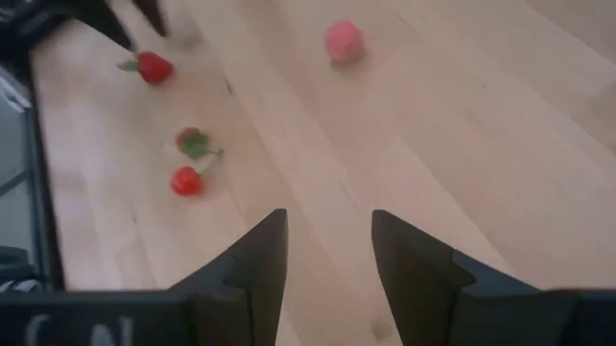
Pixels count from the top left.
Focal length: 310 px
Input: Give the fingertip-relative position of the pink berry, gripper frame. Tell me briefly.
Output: Roughly 2 centimetres to the right, 7 centimetres up and 18 centimetres forward.
